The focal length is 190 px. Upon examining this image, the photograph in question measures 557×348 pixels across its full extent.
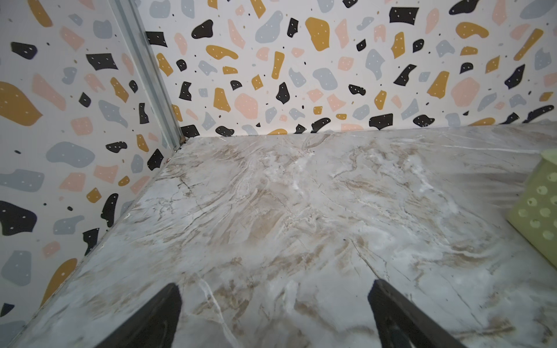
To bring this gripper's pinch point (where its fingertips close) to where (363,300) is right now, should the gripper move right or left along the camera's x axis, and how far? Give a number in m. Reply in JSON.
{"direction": "right", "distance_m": 0.081}

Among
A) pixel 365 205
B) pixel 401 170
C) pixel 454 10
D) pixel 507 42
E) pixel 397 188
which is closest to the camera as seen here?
pixel 365 205

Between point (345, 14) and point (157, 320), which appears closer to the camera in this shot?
point (157, 320)

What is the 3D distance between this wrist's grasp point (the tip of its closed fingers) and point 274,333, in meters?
0.105

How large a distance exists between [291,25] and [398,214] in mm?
372

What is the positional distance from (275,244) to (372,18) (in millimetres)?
431

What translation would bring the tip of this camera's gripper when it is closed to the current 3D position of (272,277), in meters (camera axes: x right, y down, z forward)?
(-0.004, 0.048, 0.110)

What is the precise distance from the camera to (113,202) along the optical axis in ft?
1.129

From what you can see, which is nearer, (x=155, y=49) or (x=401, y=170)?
(x=401, y=170)

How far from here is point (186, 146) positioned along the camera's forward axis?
1.483 ft

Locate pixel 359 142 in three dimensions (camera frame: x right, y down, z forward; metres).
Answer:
(0.172, -0.069, 0.405)

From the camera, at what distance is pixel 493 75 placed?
1.387 feet

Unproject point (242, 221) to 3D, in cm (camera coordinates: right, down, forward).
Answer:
(-4.6, 5.6, 26.6)

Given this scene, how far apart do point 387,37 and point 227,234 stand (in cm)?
46.1

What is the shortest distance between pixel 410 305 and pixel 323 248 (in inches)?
6.10

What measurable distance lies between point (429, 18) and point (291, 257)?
48.7cm

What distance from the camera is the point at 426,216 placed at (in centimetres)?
24.9

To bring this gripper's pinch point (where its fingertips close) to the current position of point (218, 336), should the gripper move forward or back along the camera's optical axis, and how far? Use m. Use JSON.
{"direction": "forward", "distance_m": 0.075}

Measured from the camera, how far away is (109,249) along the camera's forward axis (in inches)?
9.75

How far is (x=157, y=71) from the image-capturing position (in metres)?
0.428

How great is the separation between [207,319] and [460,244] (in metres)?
0.277

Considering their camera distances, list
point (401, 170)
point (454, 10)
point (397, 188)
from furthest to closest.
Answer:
point (454, 10), point (401, 170), point (397, 188)

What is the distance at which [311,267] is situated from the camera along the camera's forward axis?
0.210 metres

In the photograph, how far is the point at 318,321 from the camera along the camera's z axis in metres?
0.173

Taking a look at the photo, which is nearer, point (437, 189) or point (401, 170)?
point (437, 189)

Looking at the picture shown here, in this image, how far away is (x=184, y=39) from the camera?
0.400 meters

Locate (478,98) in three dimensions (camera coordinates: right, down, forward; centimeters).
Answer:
(46.6, -17.2, 44.8)
